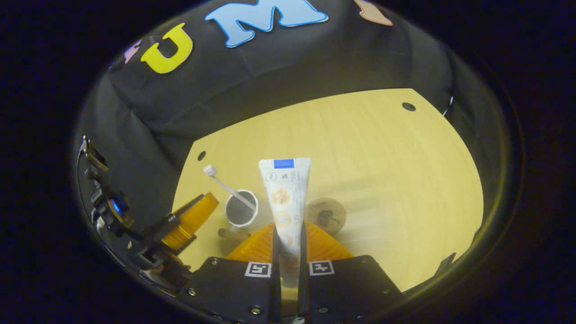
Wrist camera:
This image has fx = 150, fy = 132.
Estimate depth: point column 223, row 110. (in millimetres) No need to be exact. Don't use digits.
five hundred forty-three millimetres

depth from camera for point column 362, row 200
(in millimetres) No need to be exact. Don't use digits.
two hundred seventy-three millimetres

Point column 267, row 154: more than 300 millimetres from the lens or not? True or false?
true

